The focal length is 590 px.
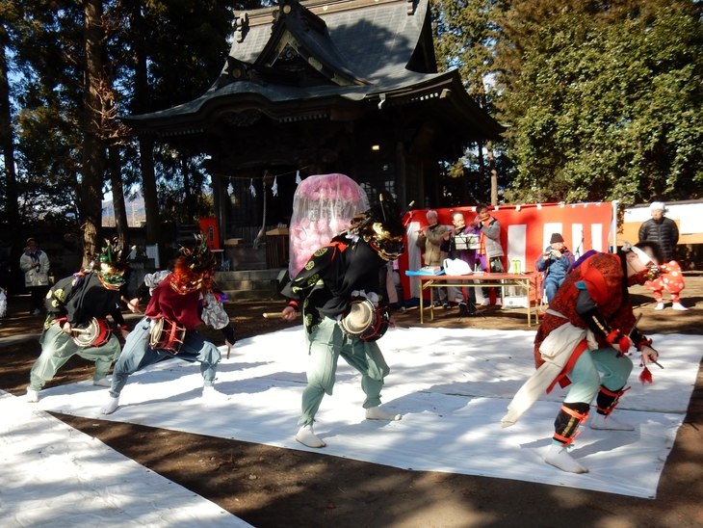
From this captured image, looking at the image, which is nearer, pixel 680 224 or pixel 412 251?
pixel 412 251

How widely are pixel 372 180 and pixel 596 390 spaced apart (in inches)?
506

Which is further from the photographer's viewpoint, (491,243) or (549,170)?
(549,170)

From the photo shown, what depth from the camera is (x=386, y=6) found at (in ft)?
58.8

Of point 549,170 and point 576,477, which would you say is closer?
point 576,477

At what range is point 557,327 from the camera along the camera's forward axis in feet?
12.2

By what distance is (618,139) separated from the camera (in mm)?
16422

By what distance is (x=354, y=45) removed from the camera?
17.4 m

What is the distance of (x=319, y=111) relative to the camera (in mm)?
13625

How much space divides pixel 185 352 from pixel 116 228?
2089 cm

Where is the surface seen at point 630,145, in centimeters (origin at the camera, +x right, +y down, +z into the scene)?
(773, -330, 1628)

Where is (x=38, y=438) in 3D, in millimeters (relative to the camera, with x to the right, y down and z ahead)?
(-2433, 1357, 4559)

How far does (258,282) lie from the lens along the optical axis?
1440 centimetres

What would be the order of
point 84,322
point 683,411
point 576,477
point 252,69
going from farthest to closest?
point 252,69, point 84,322, point 683,411, point 576,477

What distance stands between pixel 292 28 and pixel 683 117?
1059 centimetres

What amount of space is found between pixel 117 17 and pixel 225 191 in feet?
17.1

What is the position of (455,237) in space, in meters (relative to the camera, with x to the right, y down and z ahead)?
(1.75, -0.44, 9.86)

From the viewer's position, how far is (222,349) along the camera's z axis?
8.12 metres

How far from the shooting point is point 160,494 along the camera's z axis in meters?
3.48

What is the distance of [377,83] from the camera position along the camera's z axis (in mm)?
14766

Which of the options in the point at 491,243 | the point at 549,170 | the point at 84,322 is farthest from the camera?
the point at 549,170

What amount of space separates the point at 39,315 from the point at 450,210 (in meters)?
9.31

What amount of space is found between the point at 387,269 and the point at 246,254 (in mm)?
7075
